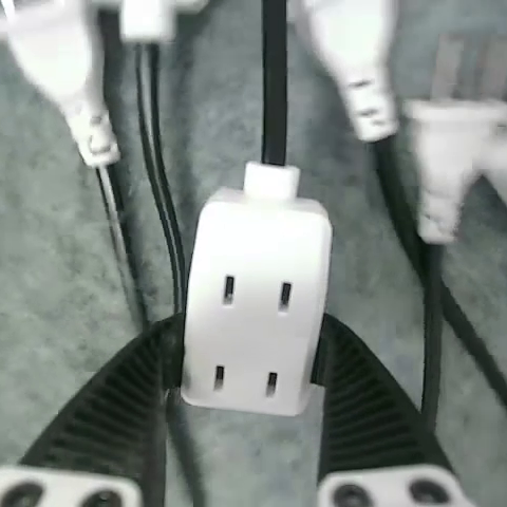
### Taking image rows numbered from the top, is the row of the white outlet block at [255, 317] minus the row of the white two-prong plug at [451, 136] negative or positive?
positive

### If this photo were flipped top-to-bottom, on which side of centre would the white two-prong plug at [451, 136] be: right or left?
right

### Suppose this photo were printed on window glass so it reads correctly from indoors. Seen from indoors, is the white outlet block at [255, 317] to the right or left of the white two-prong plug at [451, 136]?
left

